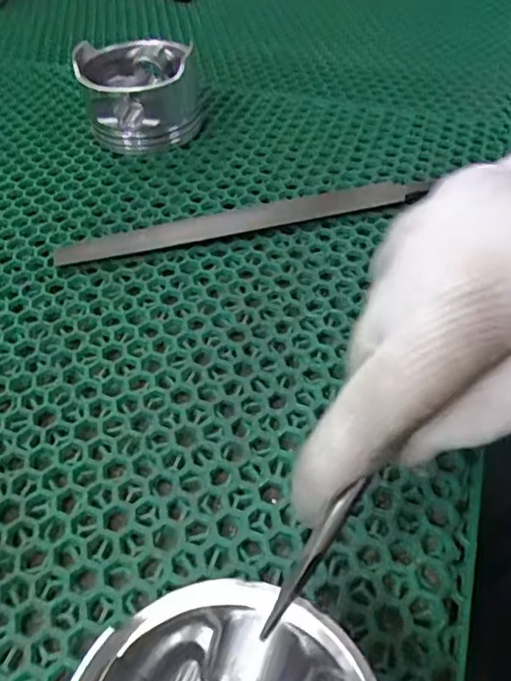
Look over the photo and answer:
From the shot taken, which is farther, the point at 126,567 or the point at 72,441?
the point at 72,441

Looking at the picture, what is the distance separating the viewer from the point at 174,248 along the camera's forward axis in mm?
303

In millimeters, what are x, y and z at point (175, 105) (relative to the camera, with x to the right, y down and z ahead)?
(-54, -159, 372)

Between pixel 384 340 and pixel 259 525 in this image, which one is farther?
pixel 259 525

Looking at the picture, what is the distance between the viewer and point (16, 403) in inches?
9.68

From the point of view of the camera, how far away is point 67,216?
332mm

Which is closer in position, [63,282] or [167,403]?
[167,403]

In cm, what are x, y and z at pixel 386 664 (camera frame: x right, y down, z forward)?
(4.2, 10.5, 17.9)

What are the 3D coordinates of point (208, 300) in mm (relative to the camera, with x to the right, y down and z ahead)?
(-24, -21, 284)

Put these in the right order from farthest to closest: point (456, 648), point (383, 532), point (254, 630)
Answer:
point (383, 532) > point (456, 648) > point (254, 630)

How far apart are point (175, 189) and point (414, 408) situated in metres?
0.244

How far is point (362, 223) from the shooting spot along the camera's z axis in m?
0.317

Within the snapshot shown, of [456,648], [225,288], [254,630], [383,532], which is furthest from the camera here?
[225,288]

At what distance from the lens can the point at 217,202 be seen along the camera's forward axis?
1.096 feet

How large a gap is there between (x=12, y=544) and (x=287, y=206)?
0.224 meters

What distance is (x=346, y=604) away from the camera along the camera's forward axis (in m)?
0.190

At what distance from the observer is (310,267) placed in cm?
29.6

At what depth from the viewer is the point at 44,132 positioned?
1.312ft

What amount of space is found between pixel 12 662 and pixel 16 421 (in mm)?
95

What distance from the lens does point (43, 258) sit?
30.7 centimetres

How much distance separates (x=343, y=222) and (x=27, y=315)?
180 mm

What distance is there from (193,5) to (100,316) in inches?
16.85

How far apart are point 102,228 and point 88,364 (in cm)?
10.0
